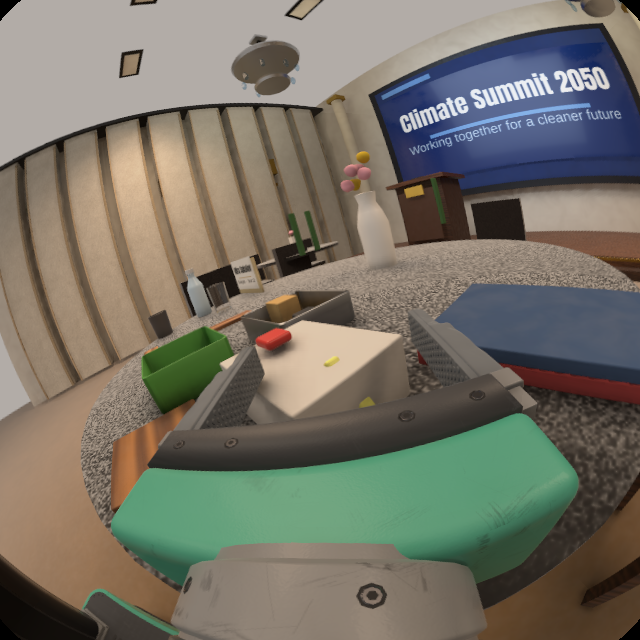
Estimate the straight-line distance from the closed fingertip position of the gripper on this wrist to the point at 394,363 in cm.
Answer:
5.3

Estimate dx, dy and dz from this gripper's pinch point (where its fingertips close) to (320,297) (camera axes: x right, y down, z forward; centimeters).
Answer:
(-0.8, -5.9, 30.8)

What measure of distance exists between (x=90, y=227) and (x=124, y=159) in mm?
1437

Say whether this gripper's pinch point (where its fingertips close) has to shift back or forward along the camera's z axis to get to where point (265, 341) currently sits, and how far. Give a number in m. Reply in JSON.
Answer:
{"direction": "forward", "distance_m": 0.045}

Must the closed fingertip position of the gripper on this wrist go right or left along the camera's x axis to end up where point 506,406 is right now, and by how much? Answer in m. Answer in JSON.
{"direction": "right", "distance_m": 0.038}

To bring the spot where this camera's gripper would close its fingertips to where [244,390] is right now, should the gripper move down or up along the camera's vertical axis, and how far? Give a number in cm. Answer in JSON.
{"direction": "down", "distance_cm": 2.5}

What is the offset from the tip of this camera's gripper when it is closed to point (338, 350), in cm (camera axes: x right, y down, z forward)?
(0.5, 0.7, 2.2)

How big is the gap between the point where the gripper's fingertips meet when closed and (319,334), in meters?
0.067

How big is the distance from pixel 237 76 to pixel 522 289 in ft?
16.558

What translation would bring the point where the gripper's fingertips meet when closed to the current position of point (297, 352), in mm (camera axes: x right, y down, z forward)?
(-29, 11, 41)

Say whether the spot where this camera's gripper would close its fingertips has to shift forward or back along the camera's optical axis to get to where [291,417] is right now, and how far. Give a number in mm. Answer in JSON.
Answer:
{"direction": "back", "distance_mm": 41}

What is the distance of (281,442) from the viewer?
66 mm

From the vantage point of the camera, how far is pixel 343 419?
69 millimetres

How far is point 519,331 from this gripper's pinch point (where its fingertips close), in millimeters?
172

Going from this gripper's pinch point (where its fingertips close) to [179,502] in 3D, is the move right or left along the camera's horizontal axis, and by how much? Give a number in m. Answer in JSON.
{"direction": "left", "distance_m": 0.043}

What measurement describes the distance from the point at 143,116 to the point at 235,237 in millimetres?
3428

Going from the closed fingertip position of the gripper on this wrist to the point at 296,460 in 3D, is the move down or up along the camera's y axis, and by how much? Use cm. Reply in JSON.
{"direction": "down", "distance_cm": 1.7}

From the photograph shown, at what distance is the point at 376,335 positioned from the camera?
8.39 inches

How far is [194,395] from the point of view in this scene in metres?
0.311

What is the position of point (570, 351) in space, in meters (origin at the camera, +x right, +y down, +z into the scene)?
(0.195, 0.024, 0.139)
